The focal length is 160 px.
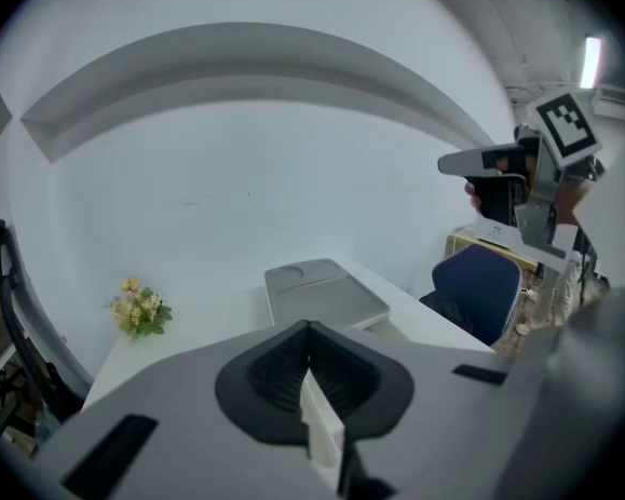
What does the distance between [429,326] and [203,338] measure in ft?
1.696

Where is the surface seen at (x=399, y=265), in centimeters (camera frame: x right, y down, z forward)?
(46.7, 8.3, 82.0)

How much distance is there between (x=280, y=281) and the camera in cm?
37.9

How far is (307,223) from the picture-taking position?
541 millimetres

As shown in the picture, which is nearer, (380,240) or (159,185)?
(159,185)

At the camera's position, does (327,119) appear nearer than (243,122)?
No

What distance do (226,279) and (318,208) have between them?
0.388 metres

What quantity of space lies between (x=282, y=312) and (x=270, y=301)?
42 mm

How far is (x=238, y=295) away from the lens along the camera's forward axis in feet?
1.557

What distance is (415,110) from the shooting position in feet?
1.886

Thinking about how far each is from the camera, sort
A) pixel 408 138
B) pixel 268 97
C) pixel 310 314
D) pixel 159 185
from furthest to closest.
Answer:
pixel 408 138 > pixel 268 97 > pixel 159 185 > pixel 310 314

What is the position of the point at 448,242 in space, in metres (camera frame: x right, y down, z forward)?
(0.972, -0.046, 0.986)

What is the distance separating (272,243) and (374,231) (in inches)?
16.74

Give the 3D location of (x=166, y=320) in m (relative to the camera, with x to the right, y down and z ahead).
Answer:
(-0.400, 0.201, 0.337)

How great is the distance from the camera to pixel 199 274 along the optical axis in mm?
446

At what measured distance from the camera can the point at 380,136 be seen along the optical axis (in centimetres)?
54.6

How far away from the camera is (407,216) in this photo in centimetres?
73.5

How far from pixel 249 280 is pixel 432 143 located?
1.110 metres

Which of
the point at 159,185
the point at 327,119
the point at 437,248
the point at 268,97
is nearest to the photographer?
the point at 159,185

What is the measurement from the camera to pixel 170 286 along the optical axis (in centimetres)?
41.4

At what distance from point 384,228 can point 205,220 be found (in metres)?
0.690

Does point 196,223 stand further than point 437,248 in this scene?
No

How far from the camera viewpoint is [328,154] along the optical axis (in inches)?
19.46
